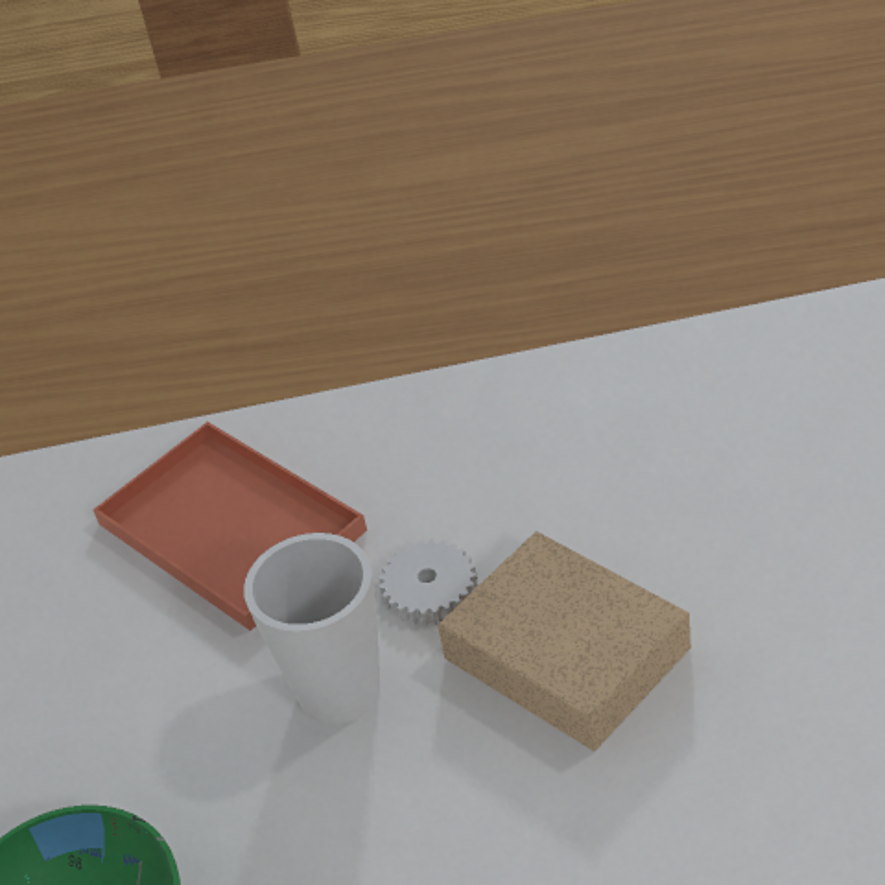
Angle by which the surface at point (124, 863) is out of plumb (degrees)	46
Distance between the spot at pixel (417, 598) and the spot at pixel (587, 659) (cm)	8.3
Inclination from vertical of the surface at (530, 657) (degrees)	90
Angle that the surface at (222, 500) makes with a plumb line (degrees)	90
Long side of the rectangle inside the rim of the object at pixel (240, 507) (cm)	10.0
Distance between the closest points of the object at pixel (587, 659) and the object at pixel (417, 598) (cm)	1.0
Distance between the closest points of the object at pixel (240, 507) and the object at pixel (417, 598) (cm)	2.5
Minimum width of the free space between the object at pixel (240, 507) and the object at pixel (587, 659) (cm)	7.4
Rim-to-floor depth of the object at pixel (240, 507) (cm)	0.8
